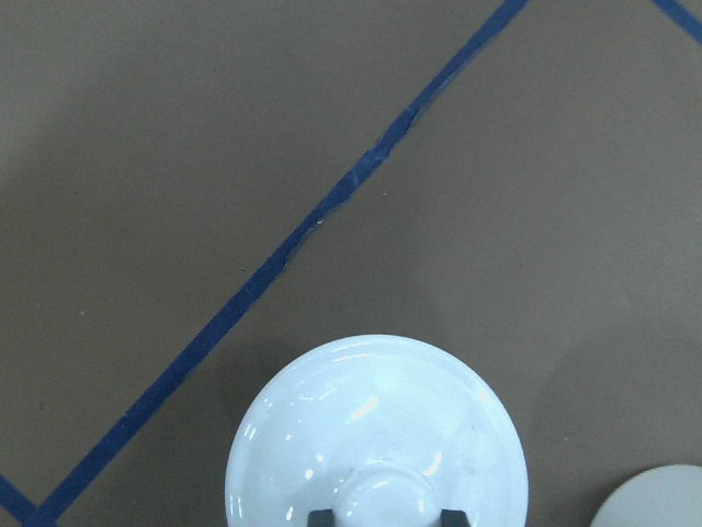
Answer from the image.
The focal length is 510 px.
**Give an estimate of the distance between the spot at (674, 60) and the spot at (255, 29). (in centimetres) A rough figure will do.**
Taking depth into account, the spot at (674, 60) and the spot at (255, 29) are 22 centimetres apart.

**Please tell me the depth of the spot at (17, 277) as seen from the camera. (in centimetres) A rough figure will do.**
In camera coordinates, the spot at (17, 277) has a depth of 24 centimetres.

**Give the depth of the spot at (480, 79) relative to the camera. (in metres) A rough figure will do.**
The camera is separated from the spot at (480, 79) by 0.26 metres.

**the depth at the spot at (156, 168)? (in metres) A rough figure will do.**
Relative to the camera, the spot at (156, 168) sits at a depth of 0.24 metres.

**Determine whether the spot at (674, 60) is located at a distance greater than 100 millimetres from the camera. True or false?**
true

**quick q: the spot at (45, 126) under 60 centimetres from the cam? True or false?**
true

